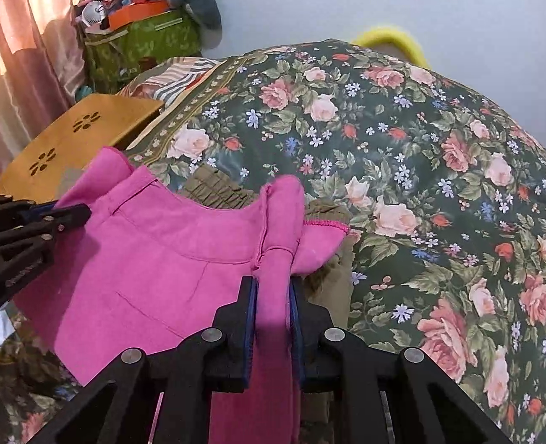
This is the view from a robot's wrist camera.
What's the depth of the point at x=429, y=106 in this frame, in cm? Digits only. 30.1
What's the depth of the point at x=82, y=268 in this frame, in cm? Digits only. 16.3
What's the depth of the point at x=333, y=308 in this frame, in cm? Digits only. 14.2
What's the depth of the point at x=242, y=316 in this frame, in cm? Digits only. 8.7
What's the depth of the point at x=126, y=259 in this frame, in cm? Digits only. 17.2
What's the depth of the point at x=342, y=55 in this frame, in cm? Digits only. 35.3
